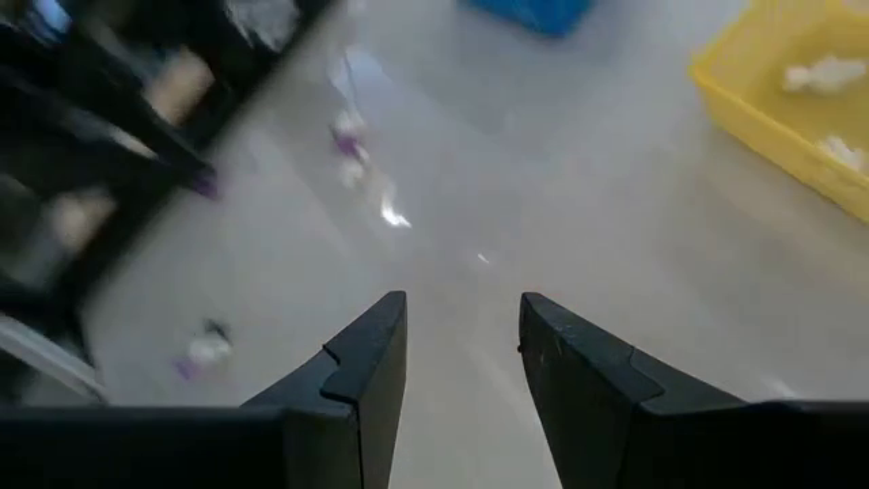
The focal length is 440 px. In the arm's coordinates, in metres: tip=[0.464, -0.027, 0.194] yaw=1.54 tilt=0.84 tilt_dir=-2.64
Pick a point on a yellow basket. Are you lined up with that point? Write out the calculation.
Yellow basket: at (789, 31)
Going straight down, the gripper lands at: (604, 363)
Error right in the image ≈ 0.124 m
Error up in the image ≈ 0.177 m
Image right, in the arm's axes = (cos(yaw), sin(yaw)) = (cos(1.54), sin(1.54)) = (0.031, 1.000)
Image up, in the arm's axes = (-sin(yaw), cos(yaw)) = (-1.000, 0.031)
Move = error right · image right + error up · image up = 0.124 · (0.031, 1.000) + 0.177 · (-1.000, 0.031) = (-0.173, 0.129) m
New position = tip + move = (0.464, -0.027) + (-0.173, 0.129) = (0.291, 0.102) m
Length of the move = √((-0.173)² + 0.129²) = 0.216 m
Lined up (within 0.02 m)? 0.216 ≥ 0.02, so no
